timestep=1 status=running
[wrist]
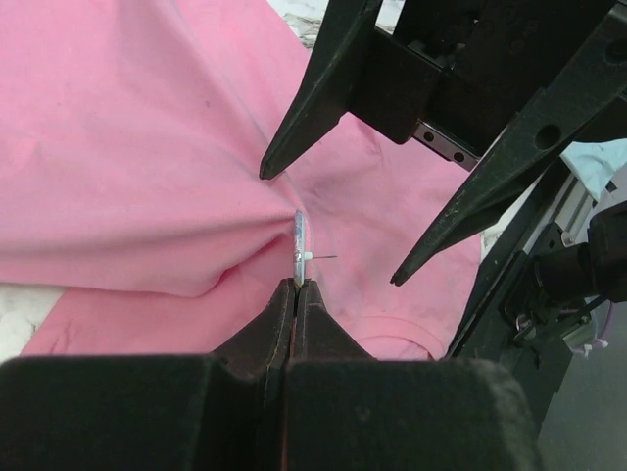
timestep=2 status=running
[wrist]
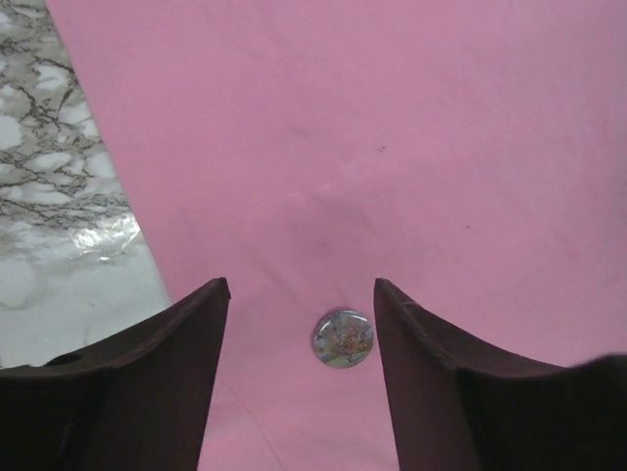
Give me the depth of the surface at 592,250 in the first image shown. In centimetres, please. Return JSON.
{"result_cm": 40.7}
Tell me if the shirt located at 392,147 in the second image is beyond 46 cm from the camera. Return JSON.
{"result": false}
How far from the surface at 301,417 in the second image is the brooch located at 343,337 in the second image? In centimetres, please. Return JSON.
{"result_cm": 6.5}
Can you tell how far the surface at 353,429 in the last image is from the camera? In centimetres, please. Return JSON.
{"result_cm": 28.2}
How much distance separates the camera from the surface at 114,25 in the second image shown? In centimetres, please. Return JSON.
{"result_cm": 23.9}
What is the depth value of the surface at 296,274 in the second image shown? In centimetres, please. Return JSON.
{"result_cm": 26.8}
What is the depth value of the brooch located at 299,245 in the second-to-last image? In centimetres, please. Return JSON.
{"result_cm": 14.3}
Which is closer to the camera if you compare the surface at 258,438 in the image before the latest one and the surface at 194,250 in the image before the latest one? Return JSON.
{"result": "surface at 258,438 in the image before the latest one"}
